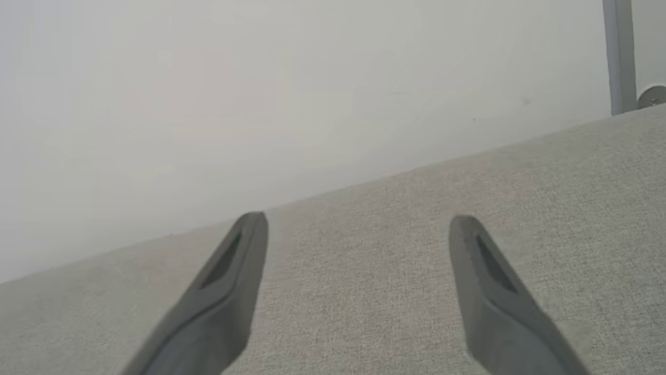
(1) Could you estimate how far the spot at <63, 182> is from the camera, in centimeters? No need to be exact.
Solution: That's 66 centimeters.
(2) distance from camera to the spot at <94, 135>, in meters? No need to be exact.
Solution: Estimated at 0.62 meters.
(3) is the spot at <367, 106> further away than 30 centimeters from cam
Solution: yes
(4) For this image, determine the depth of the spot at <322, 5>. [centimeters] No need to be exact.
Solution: 51 centimeters.
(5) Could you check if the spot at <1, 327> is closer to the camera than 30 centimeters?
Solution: no
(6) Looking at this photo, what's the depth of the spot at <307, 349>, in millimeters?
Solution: Its depth is about 287 millimeters.
